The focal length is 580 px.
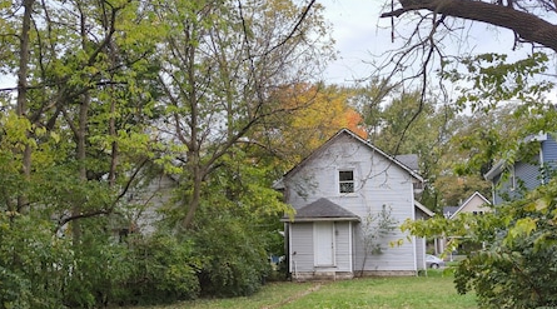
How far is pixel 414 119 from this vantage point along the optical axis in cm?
721

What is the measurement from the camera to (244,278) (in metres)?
16.4

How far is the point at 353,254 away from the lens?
80.1ft

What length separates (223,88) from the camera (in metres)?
17.2

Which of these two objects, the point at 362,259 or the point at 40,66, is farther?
the point at 362,259

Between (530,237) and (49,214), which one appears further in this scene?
(49,214)

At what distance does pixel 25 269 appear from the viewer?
9997mm

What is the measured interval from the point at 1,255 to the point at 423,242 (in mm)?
19662

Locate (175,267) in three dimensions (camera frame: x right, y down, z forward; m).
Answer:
(-2.51, 2.75, 14.24)

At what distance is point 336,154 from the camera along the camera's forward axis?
24.5 meters

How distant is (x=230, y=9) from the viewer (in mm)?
13812

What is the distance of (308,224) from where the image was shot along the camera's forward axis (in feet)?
79.1

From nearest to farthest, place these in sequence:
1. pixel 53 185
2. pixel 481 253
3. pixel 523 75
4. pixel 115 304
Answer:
pixel 481 253, pixel 523 75, pixel 53 185, pixel 115 304

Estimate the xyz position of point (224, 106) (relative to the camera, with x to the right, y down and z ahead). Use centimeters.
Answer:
(-170, -150, 1816)

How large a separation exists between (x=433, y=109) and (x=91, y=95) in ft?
29.7

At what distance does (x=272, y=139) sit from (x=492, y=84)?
507 inches

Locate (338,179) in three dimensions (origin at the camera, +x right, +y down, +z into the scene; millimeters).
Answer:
(2578, 1069, 24933)

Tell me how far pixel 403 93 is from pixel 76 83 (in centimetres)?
585

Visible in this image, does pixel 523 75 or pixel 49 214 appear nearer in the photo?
pixel 523 75

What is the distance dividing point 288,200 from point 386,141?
1091cm

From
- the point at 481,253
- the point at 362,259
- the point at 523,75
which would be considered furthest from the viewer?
the point at 362,259

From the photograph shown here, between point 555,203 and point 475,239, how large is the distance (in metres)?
0.87

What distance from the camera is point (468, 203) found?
155ft
